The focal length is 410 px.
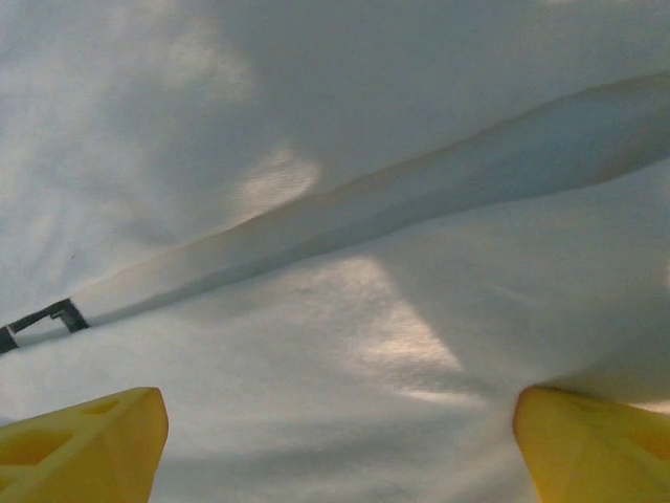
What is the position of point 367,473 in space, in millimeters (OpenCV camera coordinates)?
(9, 61, 114)

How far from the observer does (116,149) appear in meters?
0.109

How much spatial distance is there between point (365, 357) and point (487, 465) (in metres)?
0.039

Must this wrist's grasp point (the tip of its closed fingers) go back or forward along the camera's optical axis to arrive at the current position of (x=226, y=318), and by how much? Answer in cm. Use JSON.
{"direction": "forward", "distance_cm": 2.1}

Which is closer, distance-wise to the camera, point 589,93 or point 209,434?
point 589,93

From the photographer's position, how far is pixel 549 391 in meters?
0.085

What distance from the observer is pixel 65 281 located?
0.135 meters

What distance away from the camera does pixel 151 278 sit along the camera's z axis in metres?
0.120

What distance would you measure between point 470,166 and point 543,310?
0.108 feet

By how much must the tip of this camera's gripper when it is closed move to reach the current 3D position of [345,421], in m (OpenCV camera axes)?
(0.001, 0.010, 0.018)

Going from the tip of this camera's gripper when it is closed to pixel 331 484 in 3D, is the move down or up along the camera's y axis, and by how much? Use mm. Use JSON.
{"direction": "down", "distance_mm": 33}

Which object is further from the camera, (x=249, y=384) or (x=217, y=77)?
(x=249, y=384)

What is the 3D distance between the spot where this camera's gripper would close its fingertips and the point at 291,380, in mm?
24

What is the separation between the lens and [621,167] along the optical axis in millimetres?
70

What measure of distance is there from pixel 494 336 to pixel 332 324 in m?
0.038

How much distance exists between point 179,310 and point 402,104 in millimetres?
85

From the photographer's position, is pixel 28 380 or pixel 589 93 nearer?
pixel 589 93

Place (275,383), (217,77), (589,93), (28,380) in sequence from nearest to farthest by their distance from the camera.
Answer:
1. (589,93)
2. (217,77)
3. (275,383)
4. (28,380)

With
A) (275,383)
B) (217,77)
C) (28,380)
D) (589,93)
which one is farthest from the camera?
(28,380)

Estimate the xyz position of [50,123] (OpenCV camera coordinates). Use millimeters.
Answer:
(-81, -37, 115)

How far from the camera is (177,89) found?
3.79 inches

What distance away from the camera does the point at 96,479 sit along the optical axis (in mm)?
69

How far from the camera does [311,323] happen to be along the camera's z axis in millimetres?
104

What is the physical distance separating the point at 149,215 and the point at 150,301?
0.028 metres

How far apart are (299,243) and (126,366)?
85mm

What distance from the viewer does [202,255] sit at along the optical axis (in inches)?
4.33

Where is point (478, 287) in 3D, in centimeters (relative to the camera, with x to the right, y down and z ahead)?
(3.0, 0.7, 8.6)
